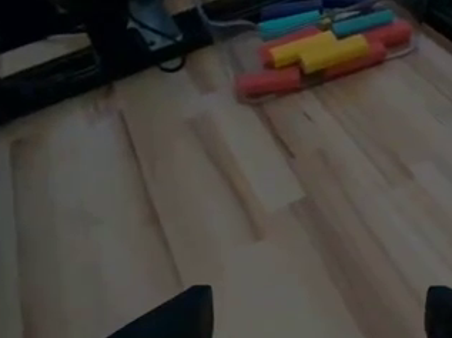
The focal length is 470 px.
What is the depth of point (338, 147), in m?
0.47
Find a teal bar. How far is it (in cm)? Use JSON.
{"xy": [355, 24], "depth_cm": 54.6}
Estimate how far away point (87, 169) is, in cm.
50.4
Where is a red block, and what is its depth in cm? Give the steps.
Location: (280, 80)
Edges: (235, 87), (300, 77)
Apparent size = sqrt((300 - 235)^2 + (87 - 77)^2) = 66 px
Actual size: about 7.4 cm
Distance from the camera = focal length * actual size / apparent size = 470 * 7.4 / 66 = 52.7 cm
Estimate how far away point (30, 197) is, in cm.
49.0
